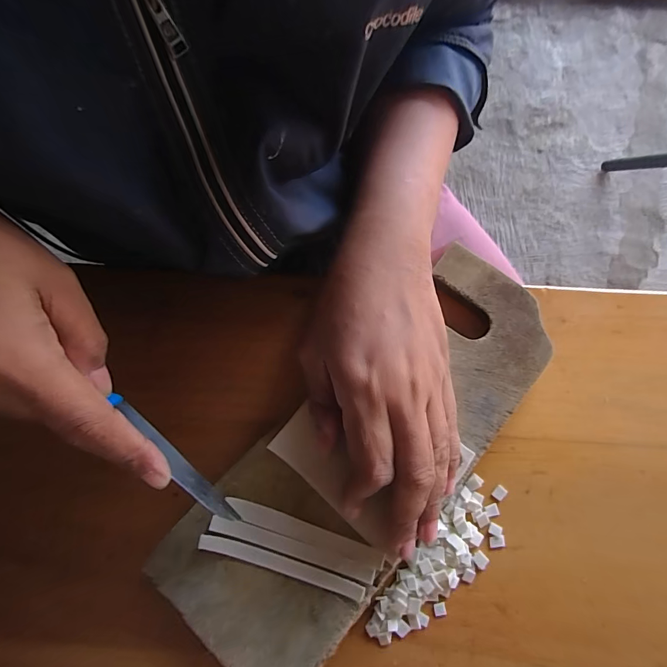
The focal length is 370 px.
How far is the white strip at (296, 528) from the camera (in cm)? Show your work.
Opposite edges: (230, 504), (384, 561)
Actual size ≈ 9.1 cm
Size in pixels = √((384 - 230)² + (561 - 504)²) = 164 px
Distance = focal length · actual size / size in pixels = 370 · 9.1 / 164 = 20.5 cm
